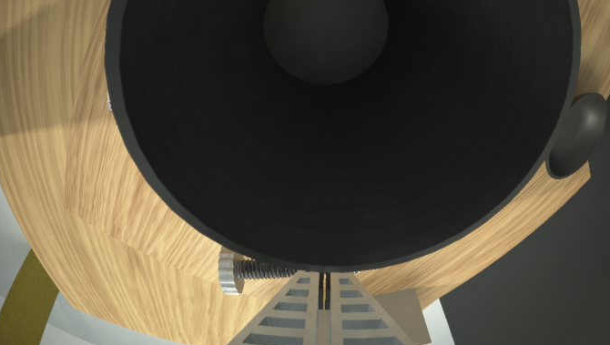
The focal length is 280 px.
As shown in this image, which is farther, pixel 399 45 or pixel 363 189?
pixel 399 45

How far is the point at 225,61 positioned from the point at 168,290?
10.64 inches

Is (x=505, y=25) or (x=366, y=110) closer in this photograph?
(x=505, y=25)

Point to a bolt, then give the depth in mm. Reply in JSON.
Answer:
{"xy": [246, 269], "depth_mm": 188}

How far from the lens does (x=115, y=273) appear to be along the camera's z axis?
24.0cm

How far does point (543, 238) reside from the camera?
0.394 meters

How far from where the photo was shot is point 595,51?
0.108m

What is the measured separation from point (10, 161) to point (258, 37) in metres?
0.253

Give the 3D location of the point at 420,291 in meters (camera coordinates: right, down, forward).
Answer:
(0.128, 0.136, 0.275)

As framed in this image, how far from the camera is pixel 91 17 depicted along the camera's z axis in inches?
3.95

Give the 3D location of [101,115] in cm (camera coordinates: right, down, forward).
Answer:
(-12.3, -3.3, 13.4)

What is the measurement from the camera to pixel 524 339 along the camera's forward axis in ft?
1.160

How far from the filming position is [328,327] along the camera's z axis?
24.8cm

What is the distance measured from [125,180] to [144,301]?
0.205 meters

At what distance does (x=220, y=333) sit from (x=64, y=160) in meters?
0.299

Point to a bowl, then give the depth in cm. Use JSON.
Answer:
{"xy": [578, 136], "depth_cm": 14.7}

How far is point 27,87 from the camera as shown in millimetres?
116

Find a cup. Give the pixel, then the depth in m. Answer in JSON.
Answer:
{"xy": [340, 92], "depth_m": 0.121}

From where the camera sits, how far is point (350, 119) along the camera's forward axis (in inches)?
4.18

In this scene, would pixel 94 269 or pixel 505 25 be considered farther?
pixel 94 269
